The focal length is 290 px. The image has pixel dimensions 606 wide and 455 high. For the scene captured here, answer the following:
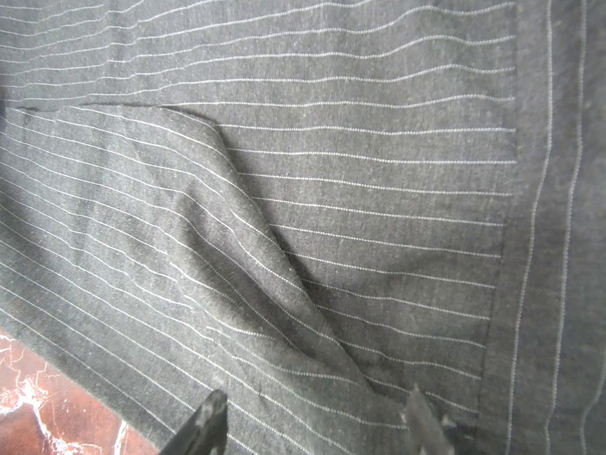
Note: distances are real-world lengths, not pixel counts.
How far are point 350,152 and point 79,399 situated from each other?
24.8 cm

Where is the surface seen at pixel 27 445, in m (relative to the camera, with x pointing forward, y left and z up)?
(0.233, 0.221, -0.164)

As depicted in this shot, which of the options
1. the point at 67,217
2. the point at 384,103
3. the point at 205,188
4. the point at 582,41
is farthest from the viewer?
the point at 67,217

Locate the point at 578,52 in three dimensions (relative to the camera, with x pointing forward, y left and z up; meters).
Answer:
(0.091, -0.089, 0.053)

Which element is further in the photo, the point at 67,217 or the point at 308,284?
the point at 67,217

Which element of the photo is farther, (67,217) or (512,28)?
(67,217)

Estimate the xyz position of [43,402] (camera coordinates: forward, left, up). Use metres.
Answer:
(0.230, 0.203, -0.129)

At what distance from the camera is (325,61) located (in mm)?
142

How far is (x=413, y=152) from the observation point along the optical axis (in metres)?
0.122

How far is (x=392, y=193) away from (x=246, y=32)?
0.117 meters

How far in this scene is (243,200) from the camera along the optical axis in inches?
6.01

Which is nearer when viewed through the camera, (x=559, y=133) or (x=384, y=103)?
(x=559, y=133)

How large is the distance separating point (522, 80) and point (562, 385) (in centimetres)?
10.0

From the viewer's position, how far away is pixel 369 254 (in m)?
0.125

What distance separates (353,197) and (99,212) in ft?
0.597

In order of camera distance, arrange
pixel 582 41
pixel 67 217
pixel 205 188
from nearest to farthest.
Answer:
pixel 582 41 < pixel 205 188 < pixel 67 217

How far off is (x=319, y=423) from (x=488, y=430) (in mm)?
62

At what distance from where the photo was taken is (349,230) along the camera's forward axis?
0.130 meters

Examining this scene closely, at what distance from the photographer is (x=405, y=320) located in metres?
0.119

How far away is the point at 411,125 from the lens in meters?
0.123

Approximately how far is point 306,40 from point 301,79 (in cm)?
1.8

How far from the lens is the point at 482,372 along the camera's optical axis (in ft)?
0.349

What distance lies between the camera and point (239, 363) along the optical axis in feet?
0.451
